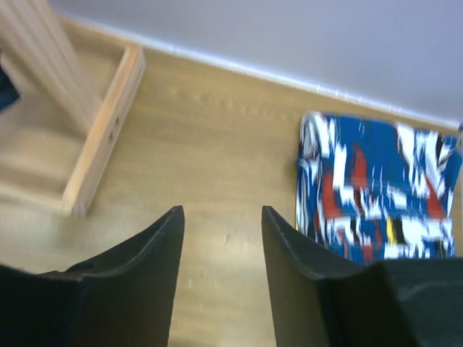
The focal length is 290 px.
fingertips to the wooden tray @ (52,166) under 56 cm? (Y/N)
Y

